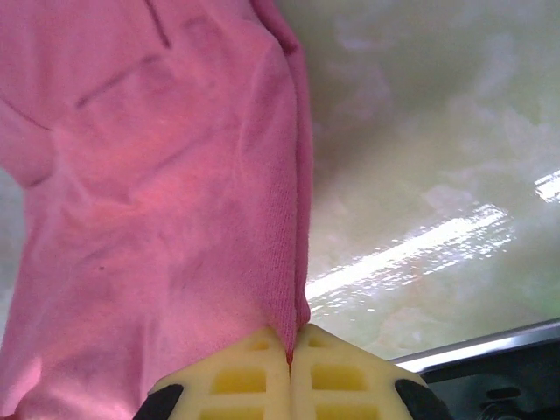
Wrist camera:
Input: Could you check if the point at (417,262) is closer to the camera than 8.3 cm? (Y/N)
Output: N
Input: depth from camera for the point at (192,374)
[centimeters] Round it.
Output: 7 cm
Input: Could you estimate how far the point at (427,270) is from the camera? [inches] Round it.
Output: 7 in
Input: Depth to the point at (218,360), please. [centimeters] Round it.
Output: 7 cm
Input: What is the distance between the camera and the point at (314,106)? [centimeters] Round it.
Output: 18 cm
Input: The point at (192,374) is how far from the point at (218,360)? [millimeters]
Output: 7 mm
